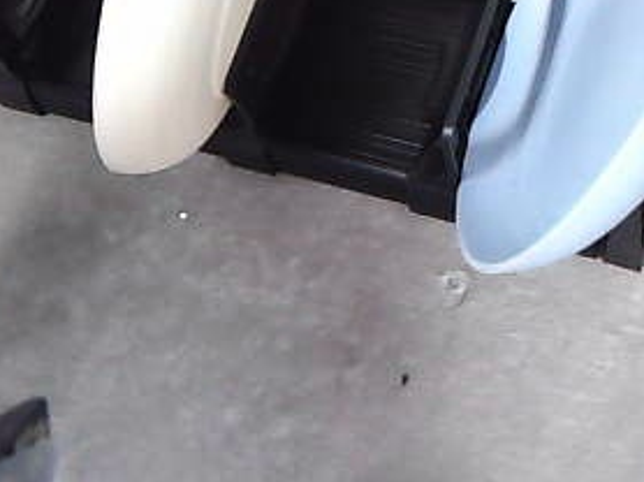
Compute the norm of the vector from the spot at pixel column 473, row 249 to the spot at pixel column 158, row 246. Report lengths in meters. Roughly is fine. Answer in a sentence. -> The real-world distance between the spot at pixel column 473, row 249 and the spot at pixel column 158, row 246 is approximately 0.17 meters.
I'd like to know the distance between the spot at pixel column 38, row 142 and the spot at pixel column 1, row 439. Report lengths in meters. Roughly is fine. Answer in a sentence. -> As the crow flies, the spot at pixel column 38, row 142 to the spot at pixel column 1, row 439 is 0.42 meters.
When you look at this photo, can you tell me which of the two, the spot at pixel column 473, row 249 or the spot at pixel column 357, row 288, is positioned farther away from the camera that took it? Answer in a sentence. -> Of the spot at pixel column 473, row 249 and the spot at pixel column 357, row 288, the camera is farther from the spot at pixel column 357, row 288.
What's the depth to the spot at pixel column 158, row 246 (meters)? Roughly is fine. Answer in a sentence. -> The photo places the spot at pixel column 158, row 246 at a depth of 0.48 meters.
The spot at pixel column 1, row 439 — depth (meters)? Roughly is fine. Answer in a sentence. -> From where the picture was taken, the spot at pixel column 1, row 439 is about 0.11 meters away.
